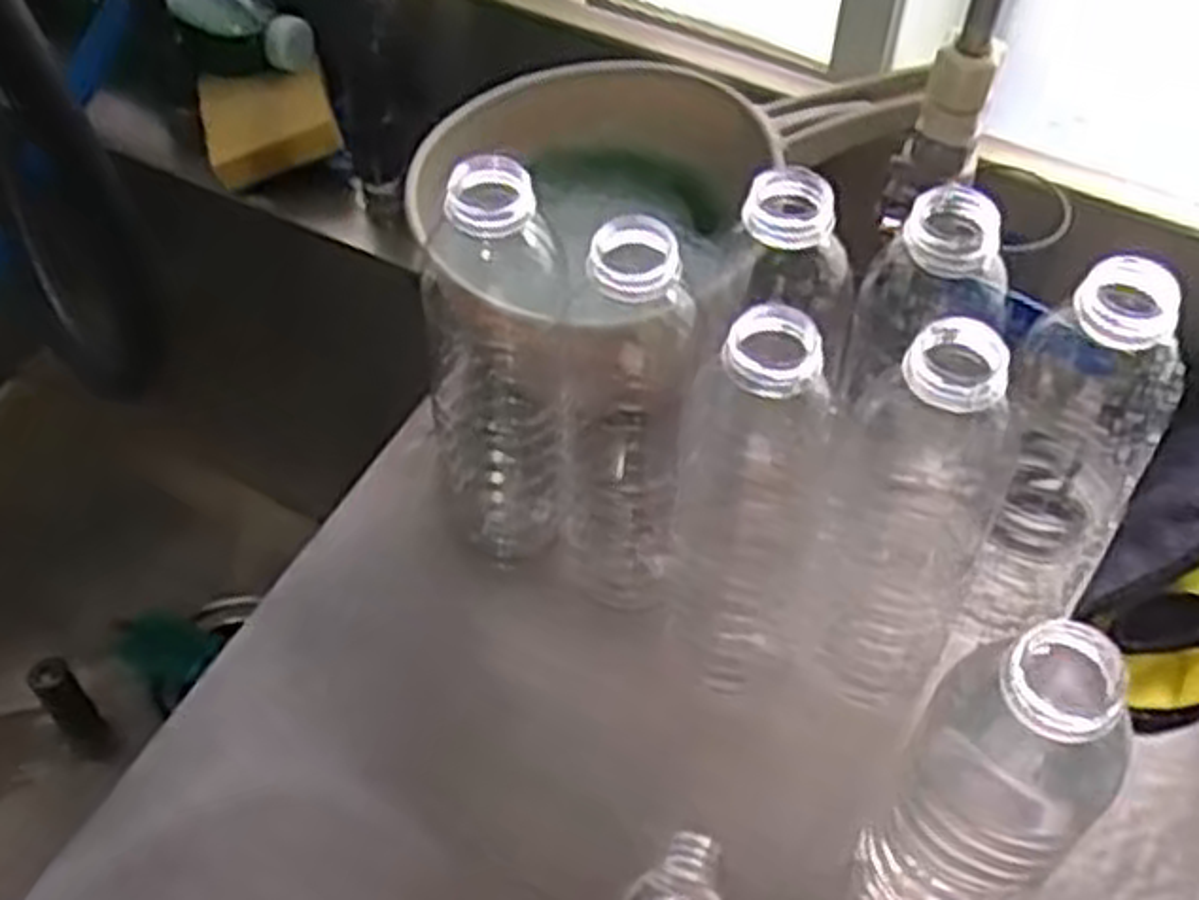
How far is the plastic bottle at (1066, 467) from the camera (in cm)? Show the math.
Endpoints: (1160, 264), (942, 672)
True size ≈ 19.1 cm
Size in the image = √((1160 − 942)² + (672 − 264)²) = 463 px
Focal length ≈ 1280 px
Depth = focal length × true size / size in the image = 1280 × 19.1 / 463 = 52.8 cm
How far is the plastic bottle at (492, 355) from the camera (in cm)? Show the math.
Endpoints: (492, 153), (492, 558)
True size ≈ 17.2 cm
Size in the image = 558 − 153 = 405 px
Depth = focal length × true size / size in the image = 1280 × 17.2 / 405 = 54.4 cm
